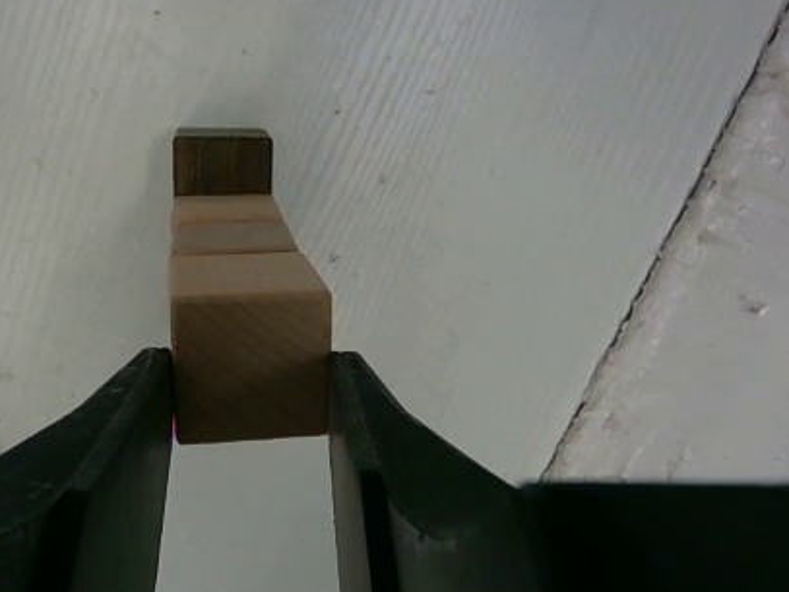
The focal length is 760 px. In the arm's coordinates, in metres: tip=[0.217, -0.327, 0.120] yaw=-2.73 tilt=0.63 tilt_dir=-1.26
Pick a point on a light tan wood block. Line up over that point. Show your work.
Light tan wood block: at (249, 313)
Spot straight below the gripper: (244, 404)
Gap right in the picture: about 0.001 m
Gap up in the picture: about 0.020 m
Picture right, in the arm's axes = (cos(yaw), sin(yaw)) = (cos(-2.73), sin(-2.73)) = (-0.916, -0.400)
Picture up, in the arm's axes = (-sin(yaw), cos(yaw)) = (0.400, -0.916)
Move = gap right * picture right + gap up * picture up = 0.001 * (-0.916, -0.400) + 0.020 * (0.400, -0.916) = (0.007, -0.019) m
Target = tip + move = (0.217, -0.327) + (0.007, -0.019) = (0.224, -0.346) m
Distance to move = sqrt(0.007^2 + (-0.019)^2) = 0.02025 m
Lined up already (within 0.02 m)? 0.02025 >= 0.02, so no
